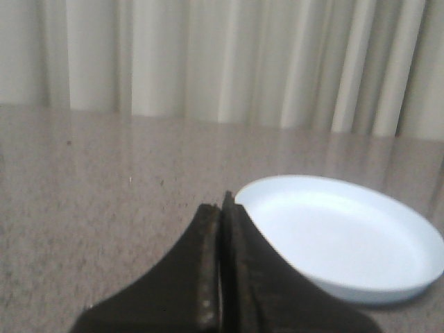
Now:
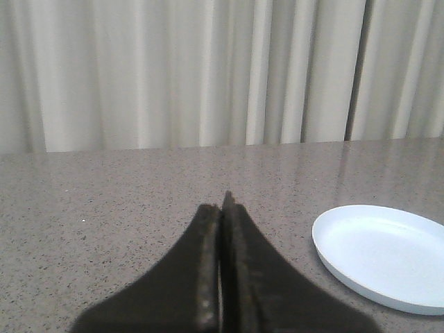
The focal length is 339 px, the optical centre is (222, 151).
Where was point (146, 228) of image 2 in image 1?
[224, 182]
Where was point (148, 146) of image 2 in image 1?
[227, 120]
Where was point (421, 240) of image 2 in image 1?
out of view
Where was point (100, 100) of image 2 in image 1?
[187, 69]
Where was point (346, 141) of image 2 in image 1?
out of view
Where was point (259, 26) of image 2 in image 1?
out of view
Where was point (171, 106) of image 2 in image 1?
[256, 81]
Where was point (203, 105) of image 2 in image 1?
[290, 81]
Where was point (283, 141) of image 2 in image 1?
[375, 132]
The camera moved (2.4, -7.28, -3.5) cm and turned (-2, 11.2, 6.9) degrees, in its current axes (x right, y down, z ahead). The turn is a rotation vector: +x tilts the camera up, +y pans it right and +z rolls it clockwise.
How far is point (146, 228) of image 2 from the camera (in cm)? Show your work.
In image 1: (224, 182)
Lens distortion: small
With the camera's turn undone = (224, 182) rotated by (2, -11.2, -6.9) degrees = (160, 174)
Shift in y = 174 - 228 = -54 px
Pixels from centre = 174 - 151 = 23 px
Depth = (focal length × move down - pixels from centre × move ahead) / shift = (339 × (-7.28) - 23 × (-3.5)) / (-54) = (-2467.92 - (-80.5)) / (-54) = -2387.42 / (-54) = 44.2 cm
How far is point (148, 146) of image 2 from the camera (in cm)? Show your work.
In image 1: (227, 120)
Lens distortion: small
With the camera's turn undone = (227, 120) rotated by (2, -11.2, -6.9) degrees = (155, 111)
Shift in y = 111 - 146 = -35 px
Pixels from centre = 111 - 151 = -40 px
Depth = (focal length × move down - pixels from centre × move ahead) / shift = (339 × (-7.28) - (-40) × (-3.5)) / (-35) = (-2467.92 - 140) / (-35) = -2607.92 / (-35) = 74.5 cm
